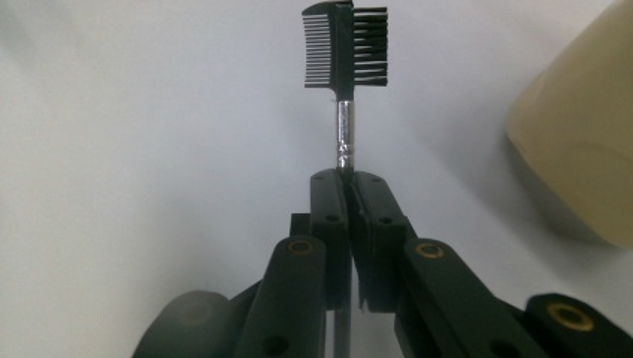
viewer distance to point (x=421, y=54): 172 millimeters
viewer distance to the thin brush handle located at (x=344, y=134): 87 millimeters
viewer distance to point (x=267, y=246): 166 millimeters
